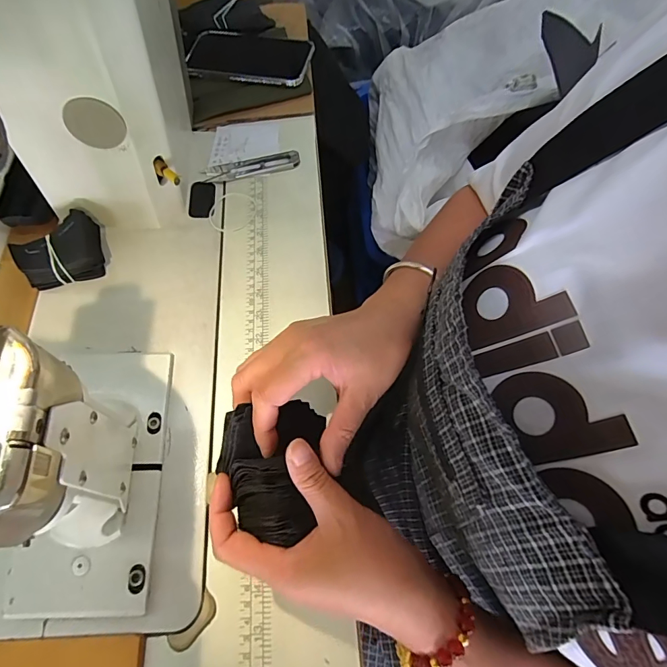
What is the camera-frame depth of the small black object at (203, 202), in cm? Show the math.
Opposite edges: (202, 181), (202, 219)
Real size parallel to the image plane ≈ 4.4 cm
Apparent size = 219 − 181 = 38 px
Focal length ≈ 420 px
Depth = focal length × real size / apparent size = 420 × 4.4 / 38 = 48.6 cm
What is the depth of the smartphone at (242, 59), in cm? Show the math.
Opposite edges: (187, 53), (310, 64)
Real size parallel to the image plane ≈ 16.3 cm
Apparent size = √((310 − 187)² + (64 − 53)²) = 123 px
Depth = focal length × real size / apparent size = 420 × 16.3 / 123 = 55.7 cm
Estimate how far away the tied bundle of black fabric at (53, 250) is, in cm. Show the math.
Opposite edges: (21, 272), (100, 226)
Real size parallel to the image plane ≈ 9.1 cm
Apparent size = √((100 − 21)² + (272 − 226)²) = 91 px
Depth = focal length × real size / apparent size = 420 × 9.1 / 91 = 42.0 cm
